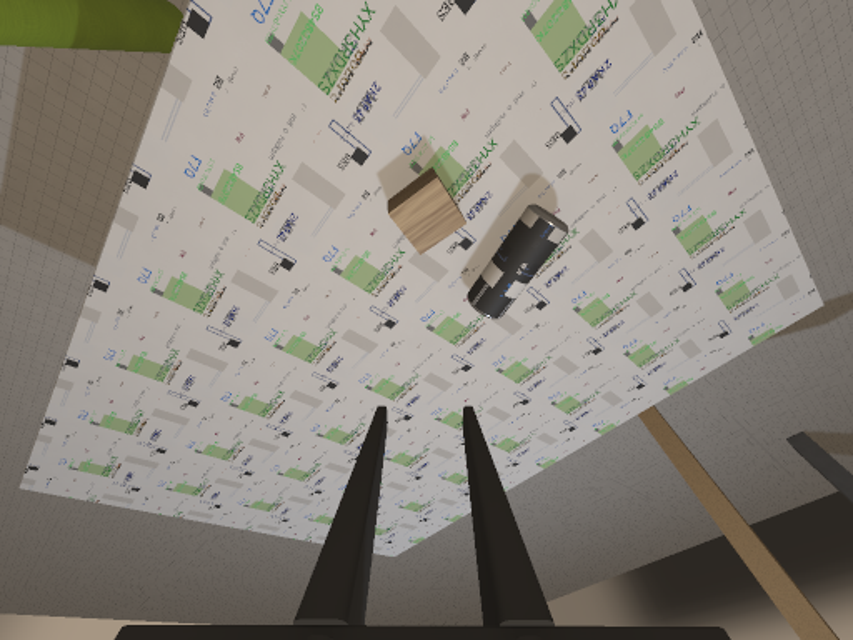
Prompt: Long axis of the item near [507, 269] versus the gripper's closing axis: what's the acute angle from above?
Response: roughly 62°

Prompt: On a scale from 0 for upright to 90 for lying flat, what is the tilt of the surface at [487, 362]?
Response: roughly 90°

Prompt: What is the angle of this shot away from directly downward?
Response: roughly 38°

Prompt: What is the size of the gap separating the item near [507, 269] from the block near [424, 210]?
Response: roughly 0.058 m

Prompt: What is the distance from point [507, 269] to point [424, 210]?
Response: roughly 0.115 m

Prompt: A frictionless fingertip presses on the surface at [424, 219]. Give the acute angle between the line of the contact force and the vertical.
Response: roughly 0°

